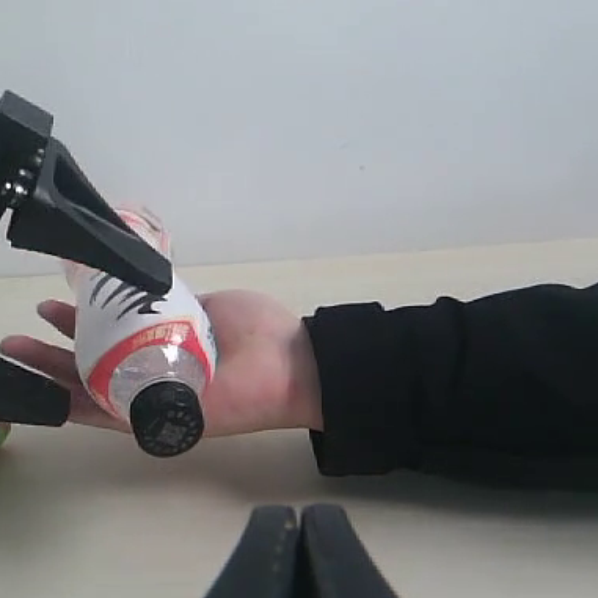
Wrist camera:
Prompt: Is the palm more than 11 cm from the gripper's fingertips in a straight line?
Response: Yes.

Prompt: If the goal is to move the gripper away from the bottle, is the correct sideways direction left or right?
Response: Right.

